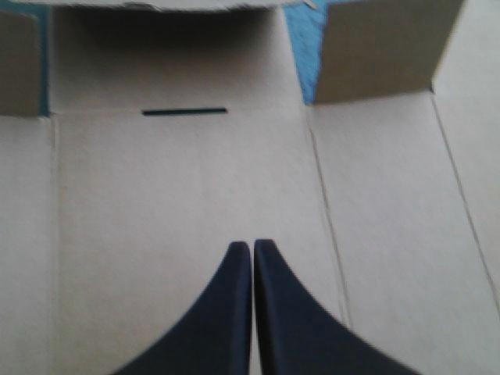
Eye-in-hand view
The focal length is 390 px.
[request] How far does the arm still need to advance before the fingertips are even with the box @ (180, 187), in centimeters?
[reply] roughly 14.0 centimeters
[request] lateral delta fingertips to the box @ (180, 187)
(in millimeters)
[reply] 46 millimeters to the left
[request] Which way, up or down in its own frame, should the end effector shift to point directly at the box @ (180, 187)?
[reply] down
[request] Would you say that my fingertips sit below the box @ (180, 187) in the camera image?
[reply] yes
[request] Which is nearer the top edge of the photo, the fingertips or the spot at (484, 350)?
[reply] the fingertips
